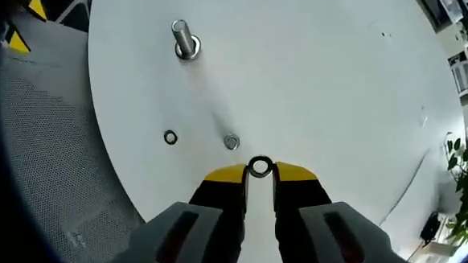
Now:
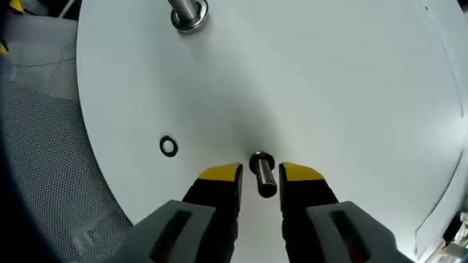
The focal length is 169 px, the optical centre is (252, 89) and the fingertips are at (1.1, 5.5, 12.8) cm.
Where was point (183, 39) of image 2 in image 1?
[183, 65]
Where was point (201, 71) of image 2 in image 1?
[195, 88]
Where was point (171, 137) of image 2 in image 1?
[172, 131]
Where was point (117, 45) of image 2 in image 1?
[127, 62]
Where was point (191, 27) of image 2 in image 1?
[189, 58]
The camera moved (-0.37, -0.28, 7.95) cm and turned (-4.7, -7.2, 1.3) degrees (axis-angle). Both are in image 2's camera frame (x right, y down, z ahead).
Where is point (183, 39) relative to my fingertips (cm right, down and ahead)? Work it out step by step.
Same point in image 1: (183, 65)
Lens distortion: small
With the camera's turn undone = (183, 65) rotated by (4.7, 7.2, -1.3) degrees = (205, 53)
Shift in x = 205 - 183 = 22 px
Pixels from centre = 205 - 252 = -47 px
Depth = (focal length * move right - pixels from centre * move ahead) / shift = (169 * (-0.37) - (-47) * 7.95) / 22 = (-62.53 - (-373.65)) / 22 = 311.12 / 22 = 14.1 cm
Right of the camera ≈ -6.3 cm
Down from the camera ≈ -4.7 cm
From the fingertips = (right, down, depth) - fingertips = (-6.3, -4.7, 14.1) - (1.1, 5.5, 12.8) = (-7.4, -10.2, 1.3) cm
If I closed now, would that point be between the fingertips? no
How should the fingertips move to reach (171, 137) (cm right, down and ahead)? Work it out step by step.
Same point in image 1: (172, 131)
Lens distortion: large, but it mostly cancels out here
With the camera's turn undone = (172, 131) rotated by (4.7, 7.2, -1.3) degrees = (198, 116)
Shift in x = 198 - 171 = 27 px
Pixels from centre = 198 - 252 = -54 px
Depth = (focal length * move right - pixels from centre * move ahead) / shift = (169 * (-0.37) - (-54) * 7.95) / 27 = (-62.53 - (-429.3)) / 27 = 366.77 / 27 = 13.6 cm
Right of the camera ≈ -7.3 cm
Down from the camera ≈ 4.3 cm
From the fingertips = (right, down, depth) - fingertips = (-7.3, 4.3, 13.6) - (1.1, 5.5, 12.8) = (-8.4, -1.2, 0.8) cm
If I closed now, would that point be between the fingertips? no
